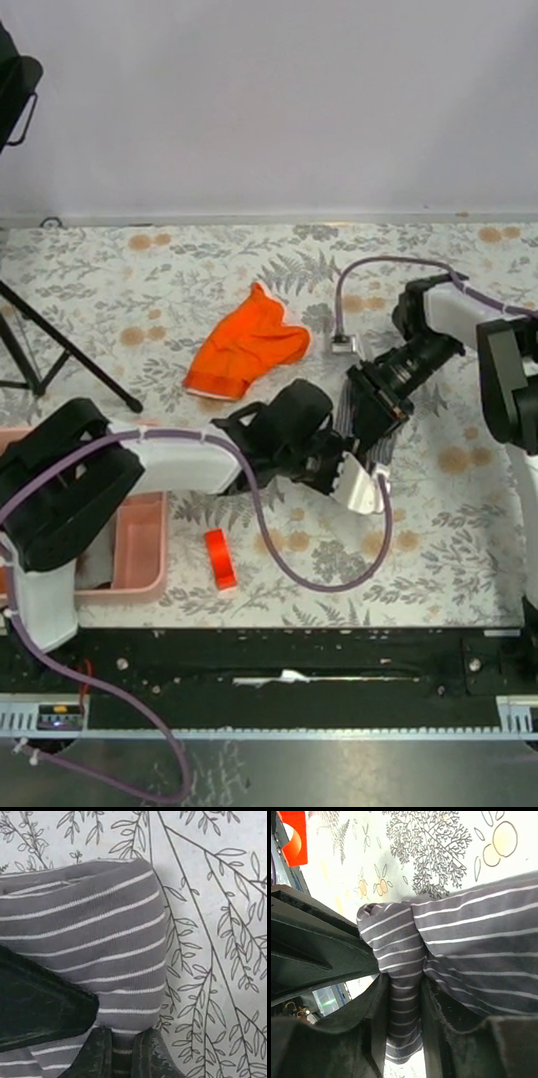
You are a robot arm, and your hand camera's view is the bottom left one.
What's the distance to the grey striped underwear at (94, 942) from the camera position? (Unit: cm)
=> 13.4 centimeters or so.
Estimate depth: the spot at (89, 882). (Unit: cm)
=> I'd say 13.3 centimeters.
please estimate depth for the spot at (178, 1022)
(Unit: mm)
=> It's 154 millimeters away.
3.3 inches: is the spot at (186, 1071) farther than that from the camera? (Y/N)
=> Y
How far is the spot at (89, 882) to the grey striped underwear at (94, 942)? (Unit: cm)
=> roughly 1.7 centimeters
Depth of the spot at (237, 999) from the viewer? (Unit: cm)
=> I'd say 14.2 centimeters.
